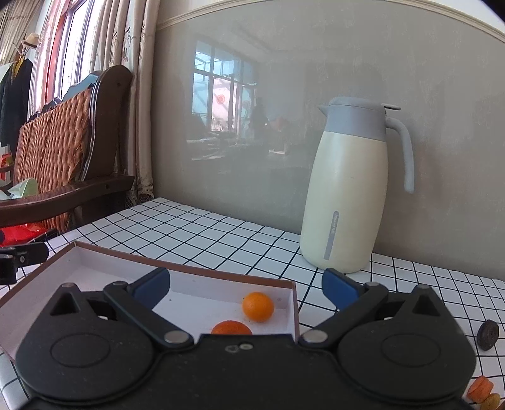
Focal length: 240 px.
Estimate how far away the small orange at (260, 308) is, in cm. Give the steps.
True span ≈ 3.7 cm
Opposite edges: (243, 299), (272, 314)
Span in pixels = √((272 - 243)² + (314 - 299)²) = 33 px
Depth = focal length · true span / span in pixels = 240 · 3.7 / 33 = 26.9 cm
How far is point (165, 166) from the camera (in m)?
0.665
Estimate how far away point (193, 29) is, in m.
0.490
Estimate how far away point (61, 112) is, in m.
0.618
